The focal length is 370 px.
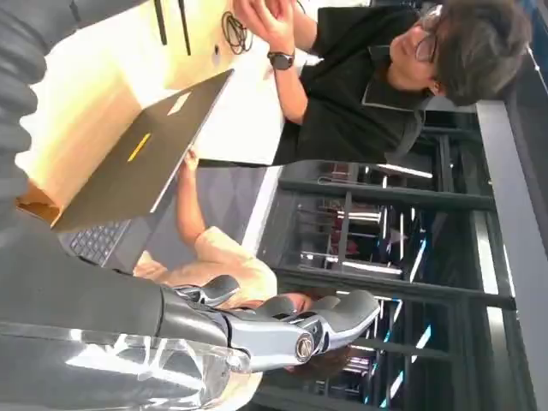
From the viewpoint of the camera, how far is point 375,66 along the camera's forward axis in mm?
1004

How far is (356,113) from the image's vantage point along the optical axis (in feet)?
3.380

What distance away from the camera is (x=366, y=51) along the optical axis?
1.016 metres

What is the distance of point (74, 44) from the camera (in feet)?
1.953

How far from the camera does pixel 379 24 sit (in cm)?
103.1
